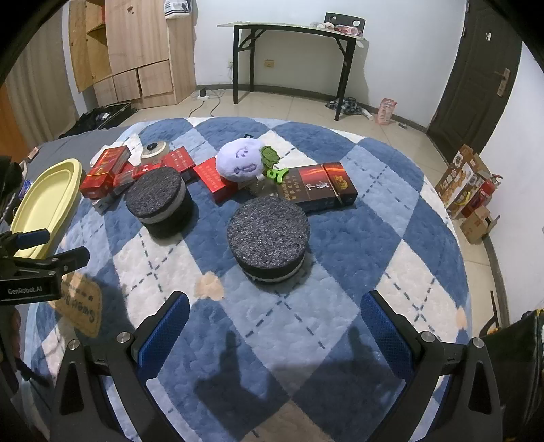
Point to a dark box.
(316, 187)
